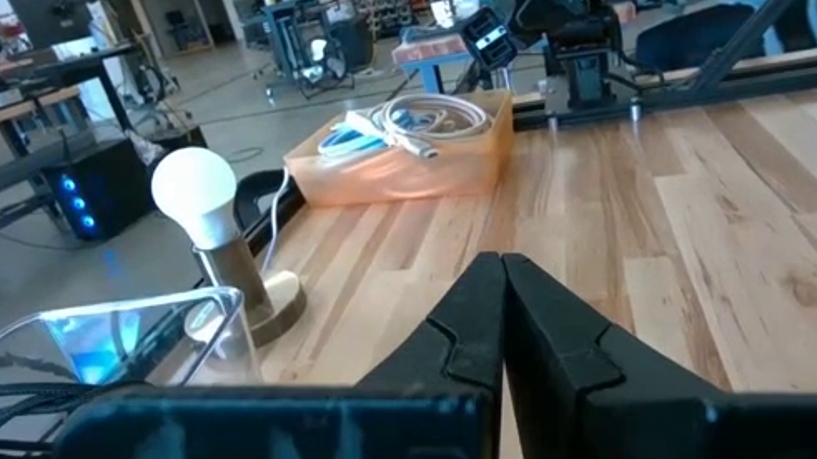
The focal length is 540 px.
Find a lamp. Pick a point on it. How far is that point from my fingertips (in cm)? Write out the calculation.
Where the fingertips would meet: at (506, 288), depth ~ 11.0 cm
Lamp: at (195, 182), depth ~ 40.1 cm
Ahead = object depth - fingertip depth = 40.1 - 11.0 = 29.1 cm
Right of the fingertips ~ -20.5 cm
Down from the fingertips ~ -2.8 cm
Total distance = sqrt(ahead**2 + right**2 + down**2) = sqrt(29.1**2 + (-20.5)**2 + (-2.8)**2) = 35.7 cm
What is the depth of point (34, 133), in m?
3.287
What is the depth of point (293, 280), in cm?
47.6
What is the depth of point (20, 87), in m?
3.073
